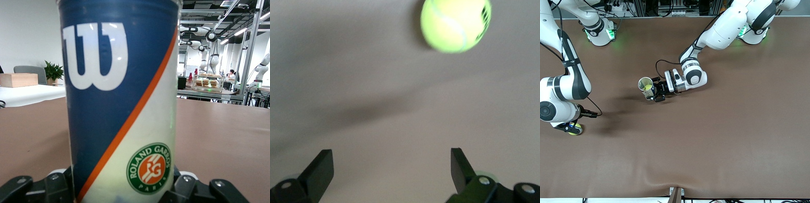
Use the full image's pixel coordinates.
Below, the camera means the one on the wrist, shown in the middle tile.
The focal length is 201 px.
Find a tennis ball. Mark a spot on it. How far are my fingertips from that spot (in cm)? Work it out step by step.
Where the fingertips would meet: pixel (392, 152), depth: about 16.4 cm
Tennis ball: pixel (456, 16), depth: about 17.6 cm
Ahead = object depth - fingertip depth = 17.6 - 16.4 = 1.2 cm
Right of the fingertips: about 5.6 cm
Down from the fingertips: about -11.5 cm
Straight-line distance = sqrt(ahead^2 + right^2 + down^2) = sqrt(1.2^2 + 5.6^2 + (-11.5)^2) = 12.8 cm
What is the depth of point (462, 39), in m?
0.184
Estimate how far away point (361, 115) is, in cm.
25.7
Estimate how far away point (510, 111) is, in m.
0.297
